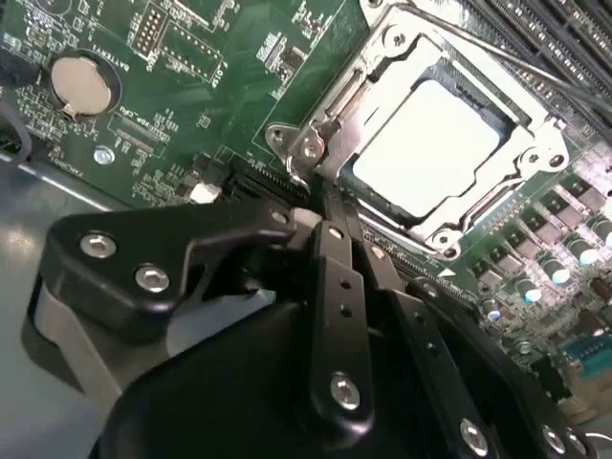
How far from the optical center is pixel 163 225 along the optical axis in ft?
0.276

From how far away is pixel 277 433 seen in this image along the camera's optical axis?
0.192ft

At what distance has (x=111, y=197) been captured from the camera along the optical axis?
0.160 metres

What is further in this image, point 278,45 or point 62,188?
point 62,188

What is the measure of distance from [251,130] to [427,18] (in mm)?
70

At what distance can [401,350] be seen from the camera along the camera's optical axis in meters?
0.084

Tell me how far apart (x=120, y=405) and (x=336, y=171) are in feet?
0.358

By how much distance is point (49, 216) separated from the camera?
0.141 meters

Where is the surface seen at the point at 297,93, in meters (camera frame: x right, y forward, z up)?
(-0.002, 0.135, 0.048)

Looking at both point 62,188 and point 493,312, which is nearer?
point 62,188

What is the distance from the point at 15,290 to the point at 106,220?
0.125 m

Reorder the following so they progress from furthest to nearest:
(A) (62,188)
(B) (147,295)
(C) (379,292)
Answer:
(A) (62,188) > (C) (379,292) > (B) (147,295)

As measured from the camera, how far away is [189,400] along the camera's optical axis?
57 millimetres

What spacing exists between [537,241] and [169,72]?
0.540 feet

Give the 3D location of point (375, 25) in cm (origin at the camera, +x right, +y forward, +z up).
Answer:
(2.3, 12.1, 6.5)

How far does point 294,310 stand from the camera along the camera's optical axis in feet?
0.279

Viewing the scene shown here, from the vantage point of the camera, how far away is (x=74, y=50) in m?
0.129

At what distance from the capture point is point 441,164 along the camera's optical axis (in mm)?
142

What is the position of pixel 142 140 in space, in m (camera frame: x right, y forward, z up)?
(-0.062, 0.146, 0.034)

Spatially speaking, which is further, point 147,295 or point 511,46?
point 511,46

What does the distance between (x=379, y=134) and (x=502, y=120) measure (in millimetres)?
46

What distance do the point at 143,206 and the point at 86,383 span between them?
0.354 feet

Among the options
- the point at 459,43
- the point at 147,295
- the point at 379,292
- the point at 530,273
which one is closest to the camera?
the point at 147,295
